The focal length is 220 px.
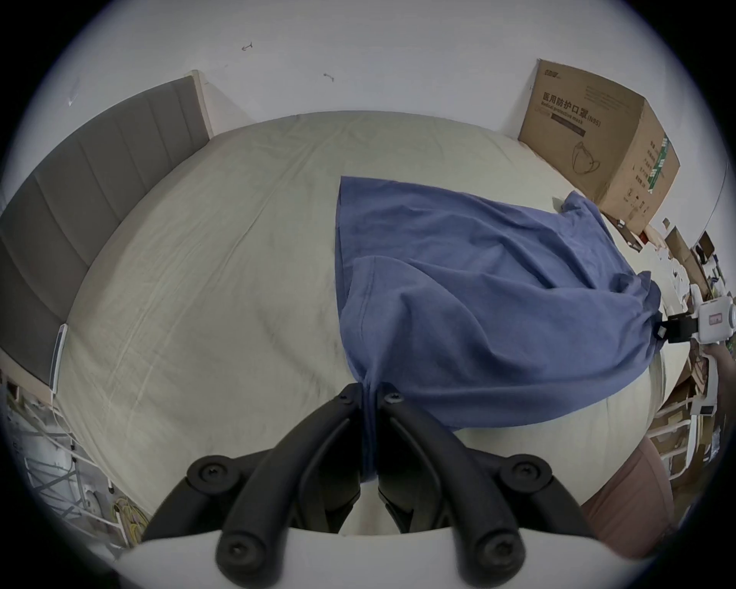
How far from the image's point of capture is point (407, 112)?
71.7 centimetres

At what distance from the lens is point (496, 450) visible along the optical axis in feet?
0.41

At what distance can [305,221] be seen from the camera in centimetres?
25.6

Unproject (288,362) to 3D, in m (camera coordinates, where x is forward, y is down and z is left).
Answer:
(0.162, 0.053, 0.064)

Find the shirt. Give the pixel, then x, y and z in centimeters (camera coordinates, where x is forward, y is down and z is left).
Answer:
(457, 303), at (16.5, 0.6, -7.1)

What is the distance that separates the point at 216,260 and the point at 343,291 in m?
0.17

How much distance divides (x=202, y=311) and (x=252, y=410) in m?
0.12

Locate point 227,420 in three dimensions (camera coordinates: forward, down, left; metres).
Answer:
(0.131, 0.100, 0.111)

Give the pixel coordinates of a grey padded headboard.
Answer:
[79, 180]

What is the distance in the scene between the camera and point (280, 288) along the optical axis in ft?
0.66

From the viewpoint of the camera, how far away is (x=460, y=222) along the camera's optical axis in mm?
247

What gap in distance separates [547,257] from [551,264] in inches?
0.56

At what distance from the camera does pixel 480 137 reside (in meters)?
0.57

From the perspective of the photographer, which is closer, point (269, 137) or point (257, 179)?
point (257, 179)

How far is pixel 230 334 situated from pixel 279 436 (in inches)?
3.97

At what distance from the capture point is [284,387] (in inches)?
5.95

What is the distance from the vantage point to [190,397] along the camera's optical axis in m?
0.14

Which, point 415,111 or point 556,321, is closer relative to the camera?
point 556,321

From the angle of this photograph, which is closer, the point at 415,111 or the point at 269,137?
the point at 269,137
